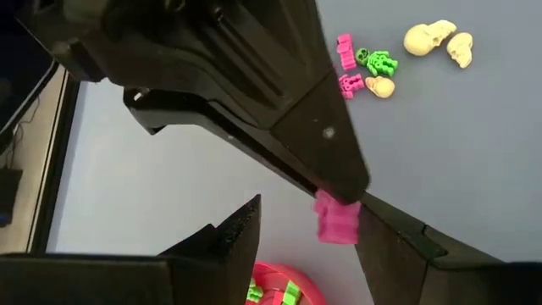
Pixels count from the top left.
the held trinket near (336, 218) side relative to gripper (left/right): right
